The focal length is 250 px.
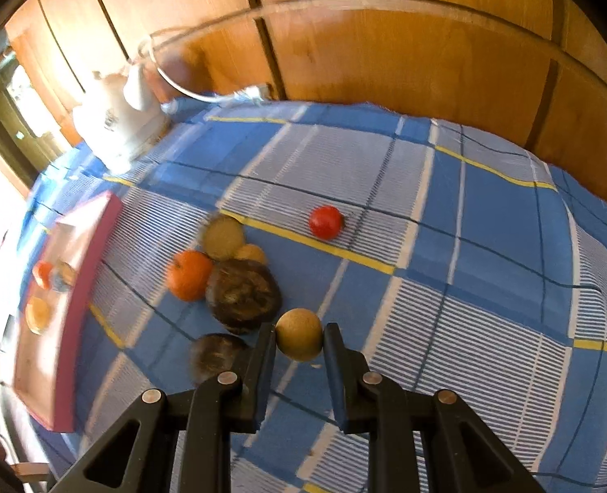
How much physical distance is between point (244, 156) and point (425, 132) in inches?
8.28

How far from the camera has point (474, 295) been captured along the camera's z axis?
0.147 metres

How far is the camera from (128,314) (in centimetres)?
18.4

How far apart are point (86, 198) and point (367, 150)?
47.8 centimetres

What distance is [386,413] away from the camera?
0.058m

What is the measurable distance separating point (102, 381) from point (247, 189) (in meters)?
0.236

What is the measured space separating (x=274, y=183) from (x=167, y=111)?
1.418 feet

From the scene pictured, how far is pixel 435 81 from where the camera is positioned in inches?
9.22

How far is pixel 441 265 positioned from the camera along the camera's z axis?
0.163m

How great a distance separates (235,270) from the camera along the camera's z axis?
0.154 m

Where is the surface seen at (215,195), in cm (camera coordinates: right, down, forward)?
(-8.9, -5.3, 24.3)

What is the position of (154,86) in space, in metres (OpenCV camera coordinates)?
(-0.337, -0.375, 0.414)

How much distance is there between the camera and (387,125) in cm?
25.7

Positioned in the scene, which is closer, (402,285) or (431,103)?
(402,285)

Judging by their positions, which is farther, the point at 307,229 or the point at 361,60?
the point at 361,60

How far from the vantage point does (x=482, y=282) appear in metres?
0.149

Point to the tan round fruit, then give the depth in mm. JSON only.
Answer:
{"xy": [299, 333], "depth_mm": 108}

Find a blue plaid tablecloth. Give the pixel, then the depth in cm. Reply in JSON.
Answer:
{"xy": [488, 231], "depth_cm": 16.9}

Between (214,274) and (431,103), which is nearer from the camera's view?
(214,274)
